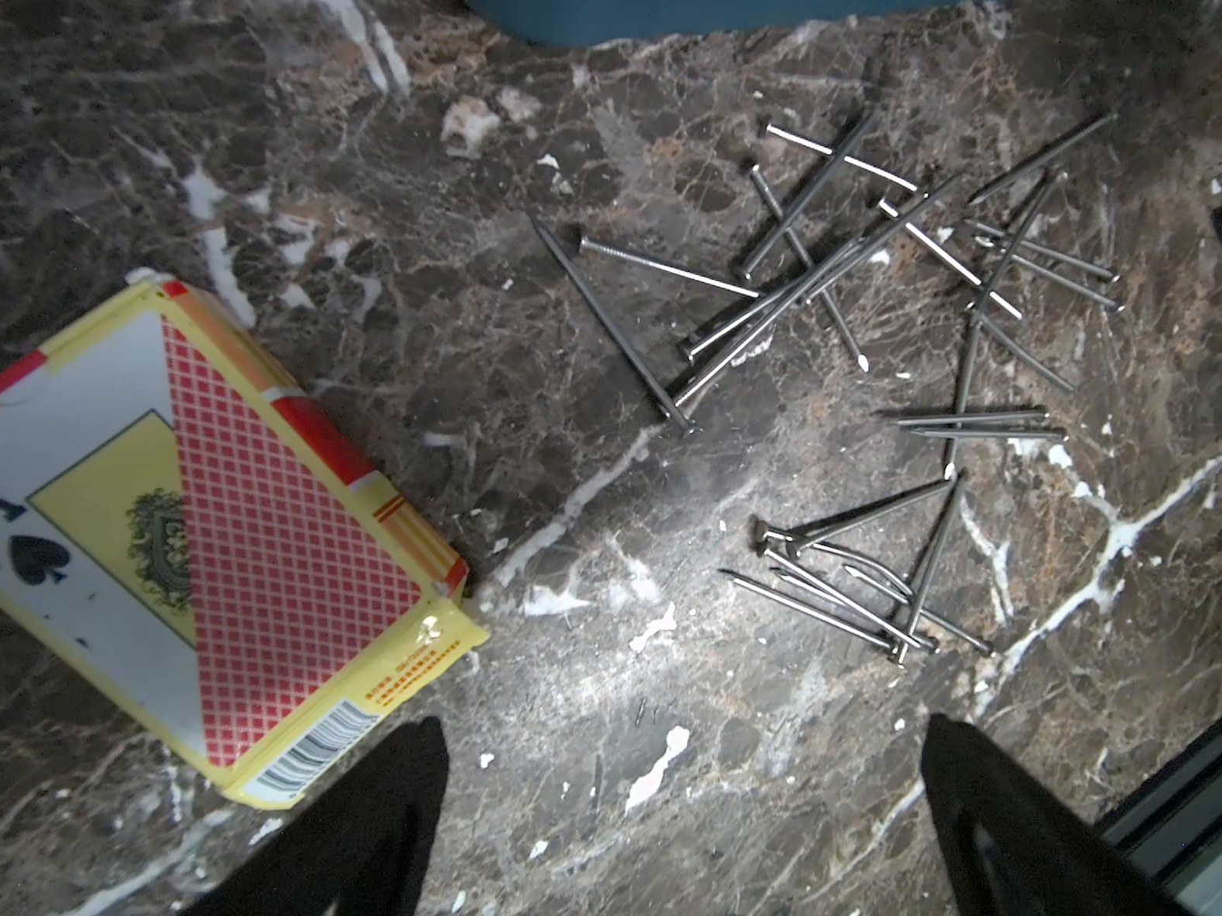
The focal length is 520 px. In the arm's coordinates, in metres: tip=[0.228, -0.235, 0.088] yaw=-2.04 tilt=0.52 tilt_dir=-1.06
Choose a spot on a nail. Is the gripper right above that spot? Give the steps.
Nail: pixel (547, 236)
Spot straight below the gripper: (616, 609)
Gap right in the picture ≈ -0.020 m
Gap up in the picture ≈ 0.106 m
Picture right, in the arm's axes = (cos(yaw), sin(yaw)) = (cos(-2.04), sin(-2.04)) = (-0.452, -0.892)
Picture up, in the arm's axes = (-sin(yaw), cos(yaw)) = (0.892, -0.452)
Move = gap right · picture right + gap up · picture up = -0.020 · (-0.452, -0.892) + 0.106 · (0.892, -0.452) = (0.104, -0.030) m
Target = tip + move = (0.228, -0.235) + (0.104, -0.030) = (0.332, -0.265) m
Distance to move = √(0.104² + (-0.030)²) = 0.108 m
Lined up (within 0.02 m)? 0.108 ≥ 0.02, so no
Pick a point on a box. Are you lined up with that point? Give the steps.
Box: pixel (182, 529)
Spot straight below the gripper: (616, 609)
Gap right in the picture ≈ -0.101 m
Gap up in the picture ≈ 0.034 m
Picture right, in the arm's axes = (cos(yaw), sin(yaw)) = (cos(-2.04), sin(-2.04)) = (-0.452, -0.892)
Picture up, in the arm's axes = (-sin(yaw), cos(yaw)) = (0.892, -0.452)
Move = gap right · picture right + gap up · picture up = -0.101 · (-0.452, -0.892) + 0.034 · (0.892, -0.452) = (0.076, 0.075) m
Target = tip + move = (0.228, -0.235) + (0.076, 0.075) = (0.304, -0.160) m
Distance to move = √(0.076² + 0.075²) = 0.107 m
Lined up (within 0.02 m)? 0.107 ≥ 0.02, so no
